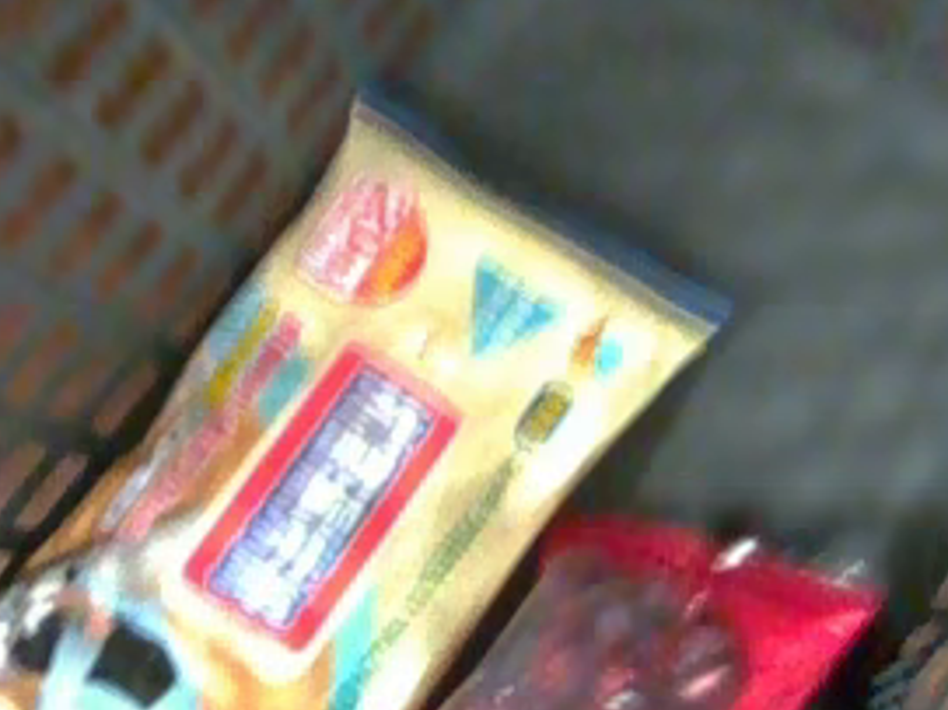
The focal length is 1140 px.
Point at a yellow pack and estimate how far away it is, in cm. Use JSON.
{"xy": [215, 641], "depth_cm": 32.3}
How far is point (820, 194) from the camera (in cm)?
37.3
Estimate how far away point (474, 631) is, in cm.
32.6
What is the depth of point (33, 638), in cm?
32.3
